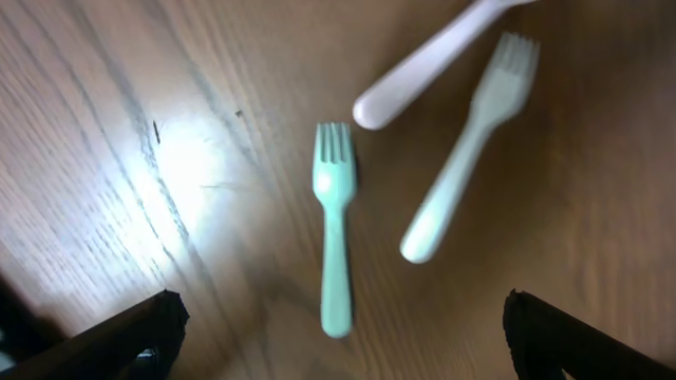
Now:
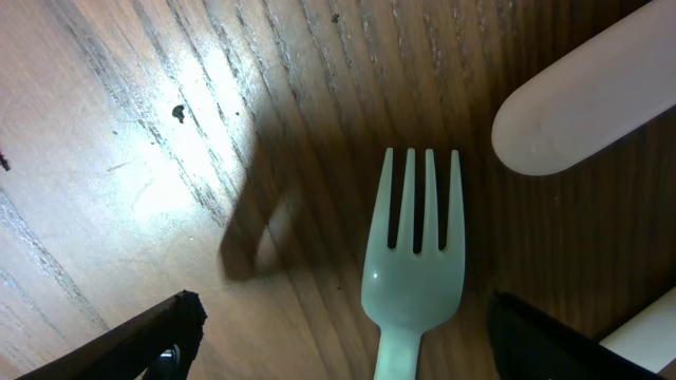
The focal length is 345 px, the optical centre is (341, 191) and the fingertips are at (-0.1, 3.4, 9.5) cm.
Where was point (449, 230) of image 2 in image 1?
[344, 153]
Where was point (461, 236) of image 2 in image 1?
[349, 155]
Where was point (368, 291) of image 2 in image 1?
[316, 184]
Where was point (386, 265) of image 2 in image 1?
[322, 170]
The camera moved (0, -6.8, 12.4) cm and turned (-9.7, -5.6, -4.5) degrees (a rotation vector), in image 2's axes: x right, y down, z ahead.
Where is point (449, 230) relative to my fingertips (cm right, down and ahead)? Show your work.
Same point in image 1: (344, 153)
Lens distortion: small
Corrected for the turn = (344, 153) rotated by (9.7, 5.6, 4.5) degrees = (384, 93)
Disparity in y = 93 - 230 = -137 px
Pixels from centre = 93 - 191 = -98 px
Depth = (focal length · move down - pixels from centre · move ahead) / disparity = (345 · (-6.8) - (-98) · 12.4) / (-137) = (-2346 - (-1215.2)) / (-137) = -1130.8 / (-137) = 8.3 cm
Right of the camera = (x - centre x) · depth / focal length = (449 - 341) · 8.3 / 345 = 2.6 cm
Down from the camera = (y - centre y) · depth / focal length = (230 - 191) · 8.3 / 345 = 0.9 cm
From the fingertips = (right, down, depth) - fingertips = (2.6, 0.9, 8.3) - (-0.1, 3.4, 9.5) = (2.7, -2.5, -1.2) cm
Would closing now pinch that exact spot? no
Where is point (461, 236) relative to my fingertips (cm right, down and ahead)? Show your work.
Same point in image 1: (349, 155)
Lens distortion: small
Corrected for the turn = (349, 155) rotated by (9.7, 5.6, 4.5) degrees = (389, 96)
Disparity in y = 96 - 236 = -140 px
Pixels from centre = 96 - 191 = -95 px
Depth = (focal length · move down - pixels from centre · move ahead) / disparity = (345 · (-6.8) - (-95) · 12.4) / (-140) = (-2346 - (-1178)) / (-140) = -1168 / (-140) = 8.3 cm
Right of the camera = (x - centre x) · depth / focal length = (461 - 341) · 8.3 / 345 = 2.9 cm
Down from the camera = (y - centre y) · depth / focal length = (236 - 191) · 8.3 / 345 = 1.1 cm
From the fingertips = (right, down, depth) - fingertips = (2.9, 1.1, 8.3) - (-0.1, 3.4, 9.5) = (3.0, -2.3, -1.2) cm
Would closing now pinch that exact spot? no
